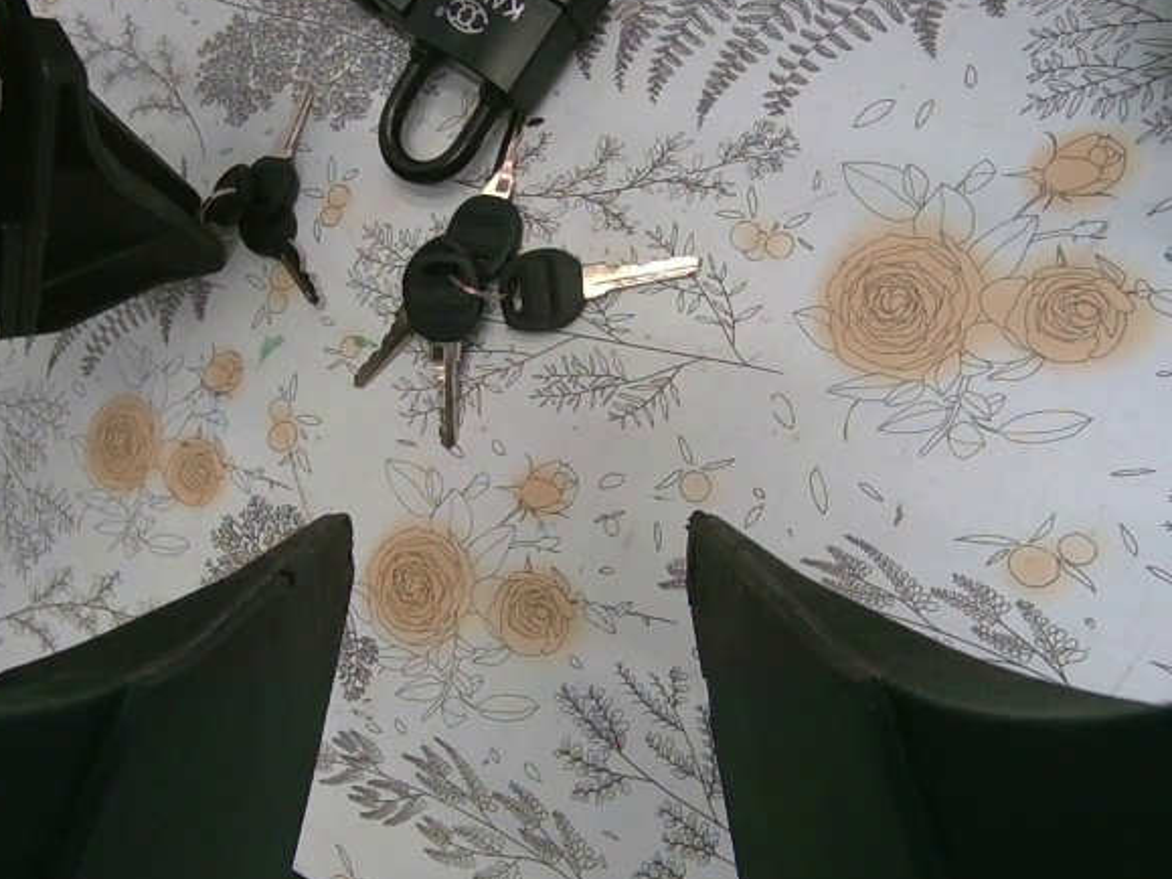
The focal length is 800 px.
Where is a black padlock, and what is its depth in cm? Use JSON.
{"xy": [509, 7], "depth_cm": 24.9}
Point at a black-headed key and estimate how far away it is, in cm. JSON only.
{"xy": [545, 282], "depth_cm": 25.3}
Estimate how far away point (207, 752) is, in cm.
8.3
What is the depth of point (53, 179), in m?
0.229
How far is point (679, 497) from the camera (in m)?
0.238
